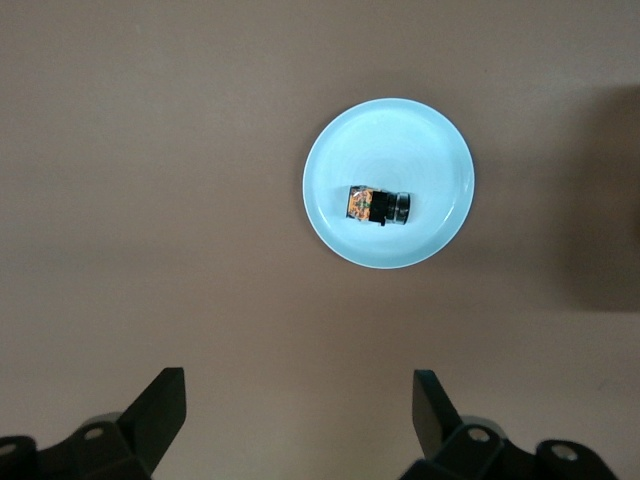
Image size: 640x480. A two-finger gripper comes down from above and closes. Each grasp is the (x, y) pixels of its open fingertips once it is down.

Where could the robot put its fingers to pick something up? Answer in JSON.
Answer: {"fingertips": [[371, 229], [381, 179]]}

